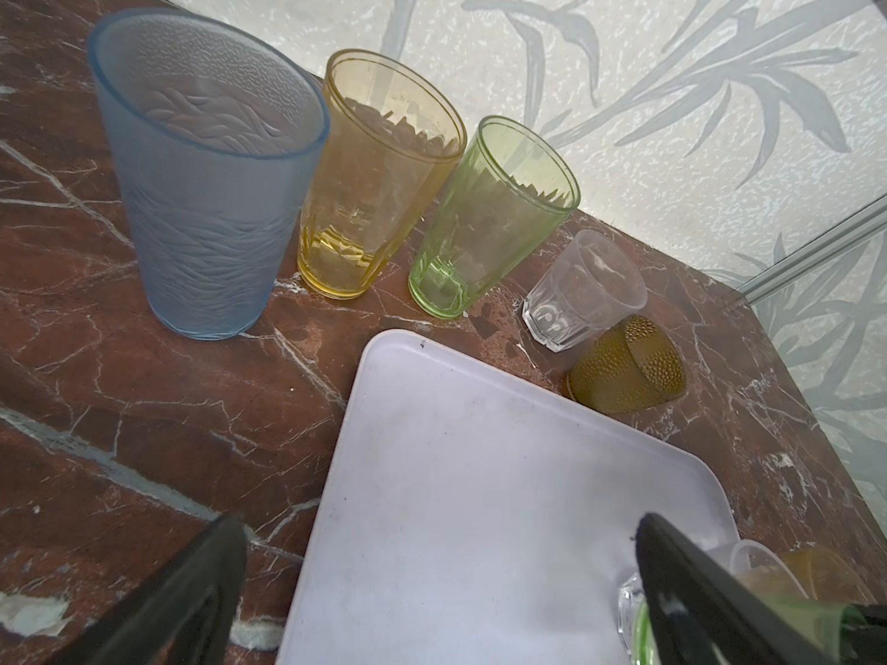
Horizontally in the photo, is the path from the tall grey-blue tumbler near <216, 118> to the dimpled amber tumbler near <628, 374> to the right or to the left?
Right
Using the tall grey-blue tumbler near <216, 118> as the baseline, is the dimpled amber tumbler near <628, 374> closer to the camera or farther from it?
Farther
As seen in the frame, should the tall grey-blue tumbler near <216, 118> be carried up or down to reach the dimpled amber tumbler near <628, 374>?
Down
